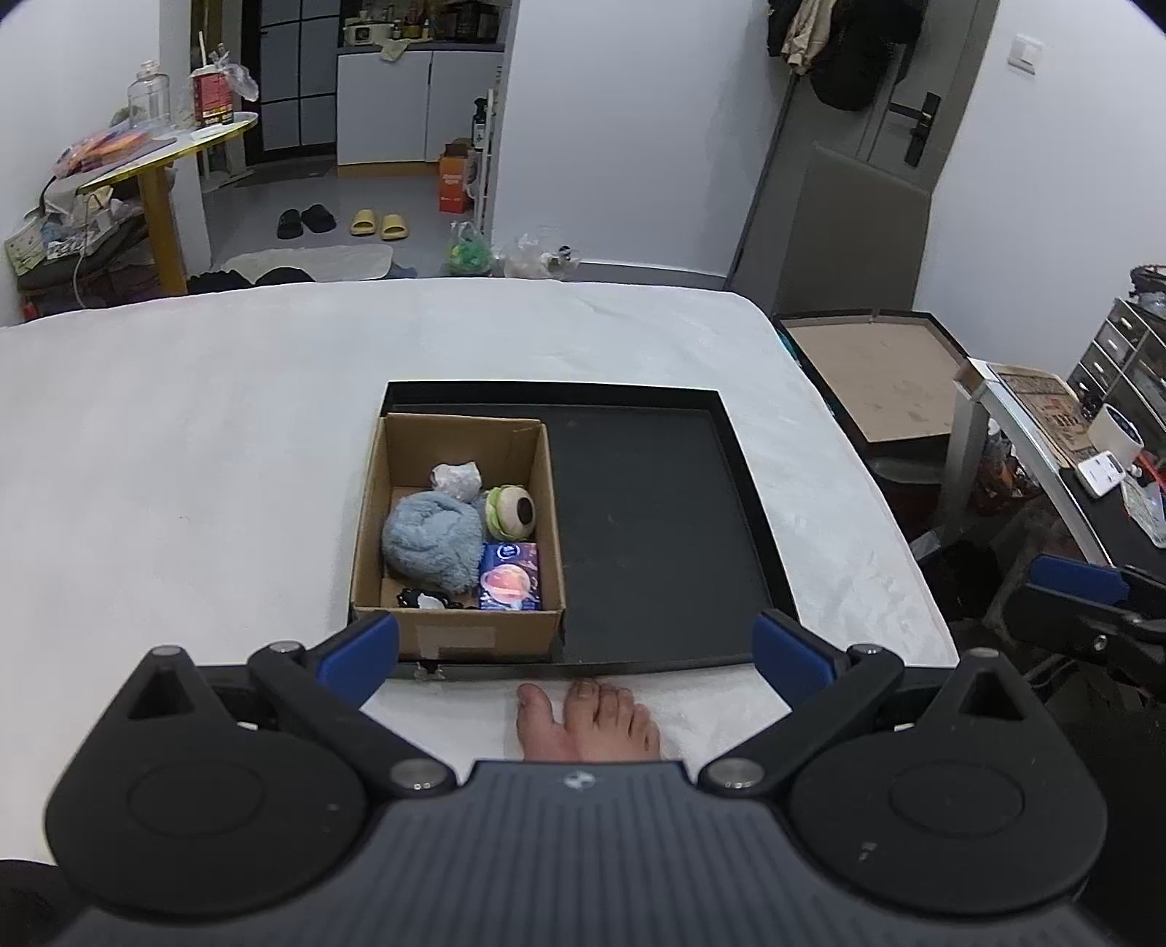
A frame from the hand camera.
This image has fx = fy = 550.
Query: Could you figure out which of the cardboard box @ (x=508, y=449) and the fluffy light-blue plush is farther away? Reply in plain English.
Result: When the cardboard box @ (x=508, y=449) and the fluffy light-blue plush are compared by camera distance, the farther is the cardboard box.
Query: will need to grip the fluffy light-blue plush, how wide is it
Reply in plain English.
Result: The real width of the fluffy light-blue plush is roughly 8.8 cm.
